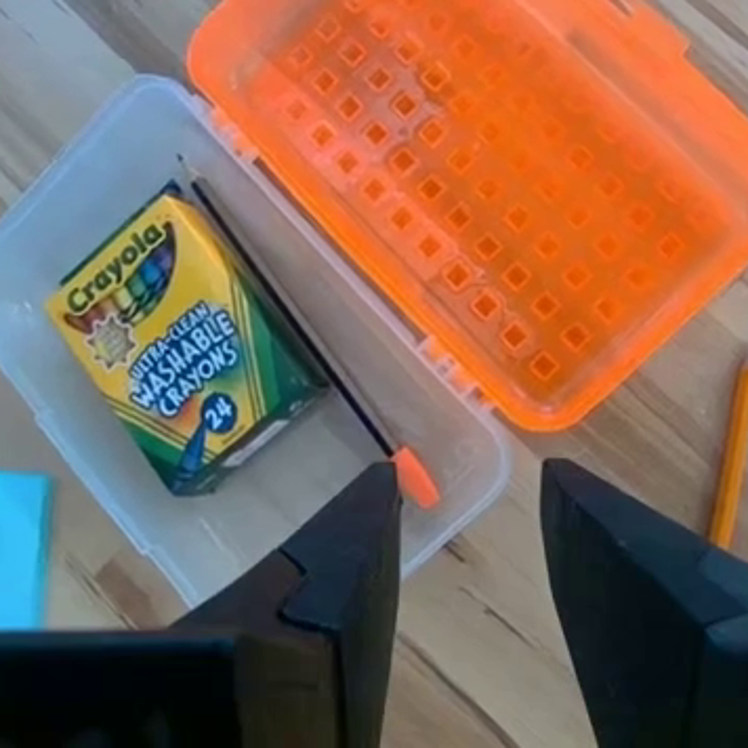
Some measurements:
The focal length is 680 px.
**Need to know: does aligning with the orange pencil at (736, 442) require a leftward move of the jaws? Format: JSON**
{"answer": false}

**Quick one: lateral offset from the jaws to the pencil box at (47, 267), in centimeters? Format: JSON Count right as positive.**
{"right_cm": -16.9}

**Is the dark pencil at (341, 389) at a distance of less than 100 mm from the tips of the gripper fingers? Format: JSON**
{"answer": false}

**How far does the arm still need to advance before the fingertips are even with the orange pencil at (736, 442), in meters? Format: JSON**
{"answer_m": 0.137}

